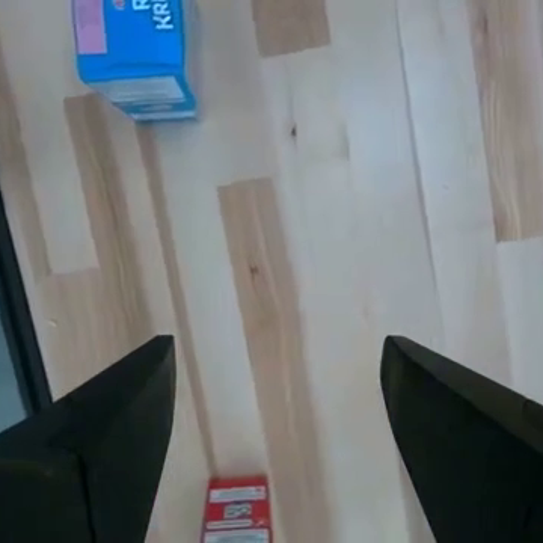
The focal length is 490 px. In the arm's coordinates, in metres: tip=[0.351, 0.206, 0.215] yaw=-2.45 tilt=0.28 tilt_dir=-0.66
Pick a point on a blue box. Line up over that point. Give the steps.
Blue box: at (133, 55)
Spot straight below the gripper: (273, 273)
Offset right in the image ≈ -0.058 m
Offset up in the image ≈ 0.099 m
Image right, in the arm's axes = (cos(yaw), sin(yaw)) = (cos(-2.45), sin(-2.45)) = (-0.770, -0.638)
Image up, in the arm's axes = (-sin(yaw), cos(yaw)) = (0.638, -0.770)
Move = offset right × image right + offset up × image up = -0.058 × (-0.770, -0.638) + 0.099 × (0.638, -0.770) = (0.108, -0.039) m
New position = tip + move = (0.351, 0.206) + (0.108, -0.039) = (0.459, 0.167) m
Distance to move = √(0.108² + (-0.039)²) = 0.115 m
Lined up already (within 0.02 m)? 0.115 ≥ 0.02, so no
